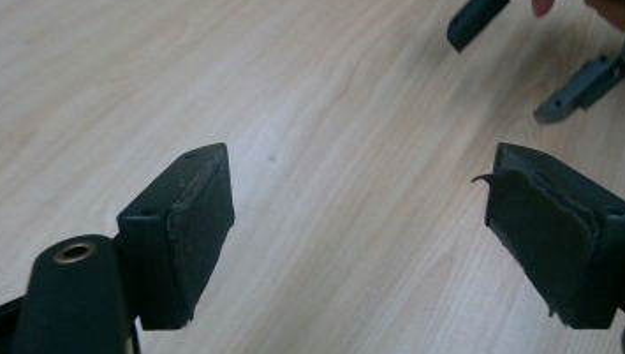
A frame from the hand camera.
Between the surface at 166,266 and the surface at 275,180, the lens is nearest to the surface at 166,266.
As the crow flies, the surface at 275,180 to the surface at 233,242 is 42 mm.
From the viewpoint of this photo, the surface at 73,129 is 229 mm away.
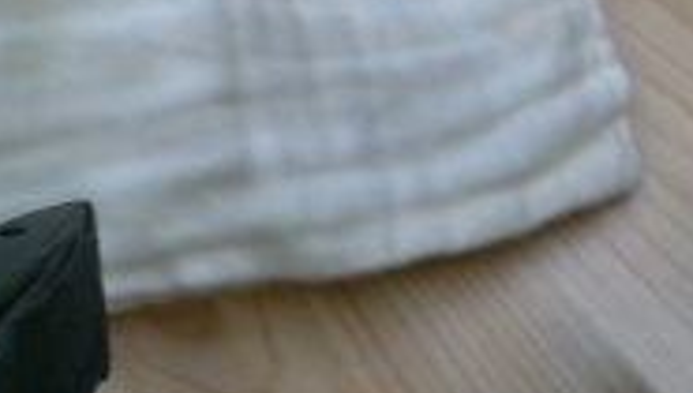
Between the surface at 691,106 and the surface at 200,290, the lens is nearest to the surface at 200,290.
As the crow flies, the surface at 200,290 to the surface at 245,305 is 10 mm.
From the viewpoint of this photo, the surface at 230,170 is 109 mm away.
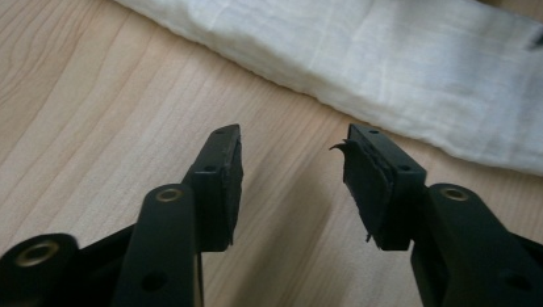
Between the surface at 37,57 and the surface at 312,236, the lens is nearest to the surface at 312,236.
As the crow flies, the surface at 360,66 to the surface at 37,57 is 152 mm.
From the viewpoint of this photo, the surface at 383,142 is 89 mm away.
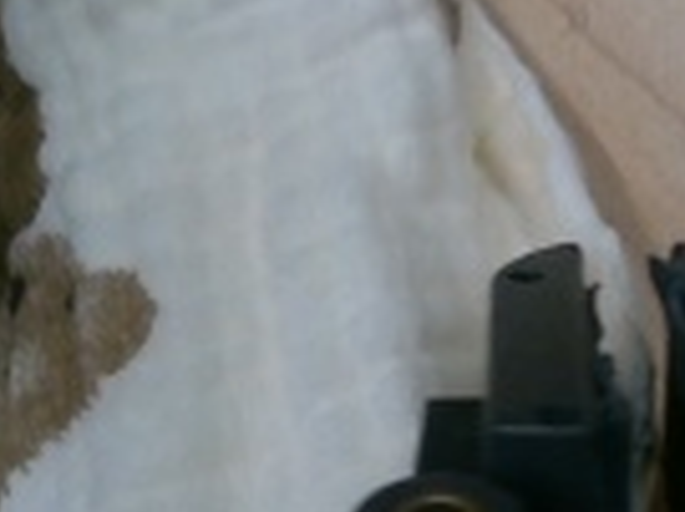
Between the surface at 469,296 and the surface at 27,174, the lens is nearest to the surface at 469,296.
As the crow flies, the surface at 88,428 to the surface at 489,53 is 58 mm.
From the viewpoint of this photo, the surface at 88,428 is 102 mm away.
